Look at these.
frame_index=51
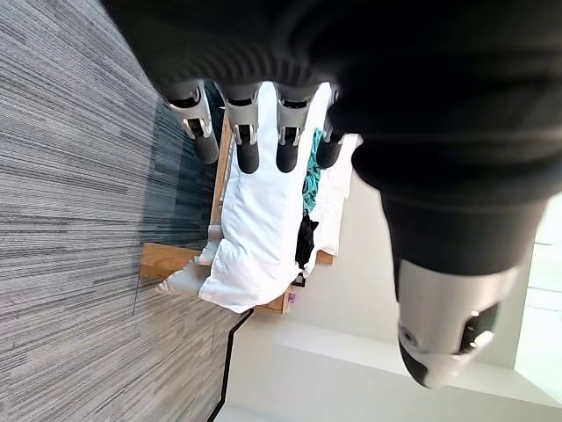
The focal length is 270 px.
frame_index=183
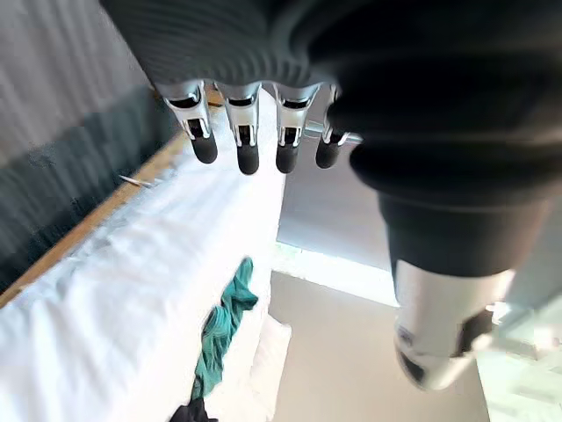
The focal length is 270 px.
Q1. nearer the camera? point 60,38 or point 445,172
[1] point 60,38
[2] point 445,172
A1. [2] point 445,172

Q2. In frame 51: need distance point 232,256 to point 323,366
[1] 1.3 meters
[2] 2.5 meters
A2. [1] 1.3 meters

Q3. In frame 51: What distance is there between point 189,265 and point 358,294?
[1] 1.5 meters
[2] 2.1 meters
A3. [1] 1.5 meters

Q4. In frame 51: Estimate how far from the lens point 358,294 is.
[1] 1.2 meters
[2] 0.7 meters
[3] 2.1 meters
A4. [3] 2.1 meters

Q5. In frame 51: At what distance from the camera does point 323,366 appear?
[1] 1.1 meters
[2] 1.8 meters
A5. [2] 1.8 meters

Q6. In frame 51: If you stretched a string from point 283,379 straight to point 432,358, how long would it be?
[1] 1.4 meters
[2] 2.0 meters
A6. [2] 2.0 meters

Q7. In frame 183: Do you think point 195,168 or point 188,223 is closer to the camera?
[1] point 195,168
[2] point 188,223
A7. [2] point 188,223

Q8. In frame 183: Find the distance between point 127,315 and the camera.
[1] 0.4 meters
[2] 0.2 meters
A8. [1] 0.4 meters

